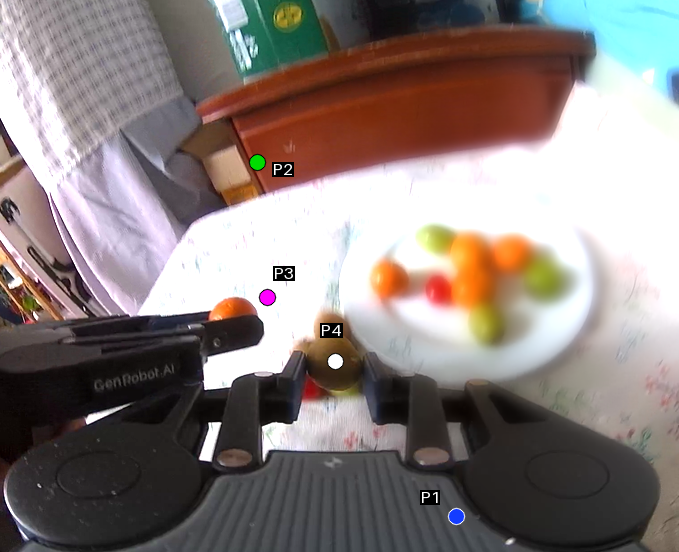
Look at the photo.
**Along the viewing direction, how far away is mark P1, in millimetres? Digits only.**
41

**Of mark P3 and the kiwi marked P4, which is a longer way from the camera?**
mark P3

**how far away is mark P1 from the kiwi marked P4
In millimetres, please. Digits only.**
96

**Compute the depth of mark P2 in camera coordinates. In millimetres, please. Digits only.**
411

